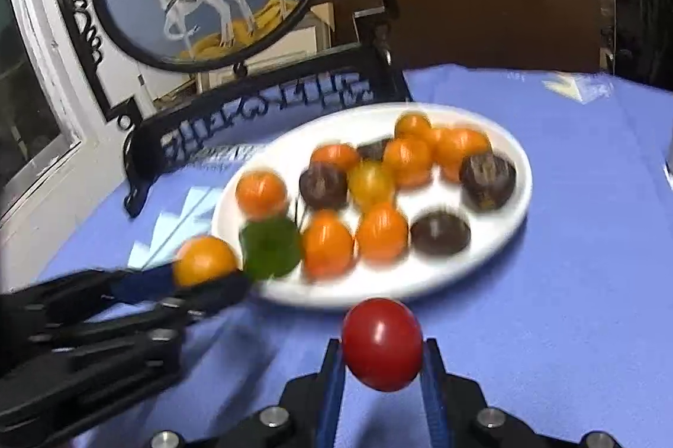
Identify the direction, left or right, in which the purple patterned cloth located at [618, 323] must move to be horizontally centred in the picture.
A: right
B: left
B: left
In terms of the image's left and right, which way does the purple patterned cloth located at [618, 323] go to reach the red tomato located at [381, 343]?
A: left
B: right
A: left
The purple patterned cloth located at [618, 323] is fixed in place. Closer to the camera or farther from it: which way does the red tomato located at [381, 343] have to go to reach it?
A: farther
B: closer
A: farther
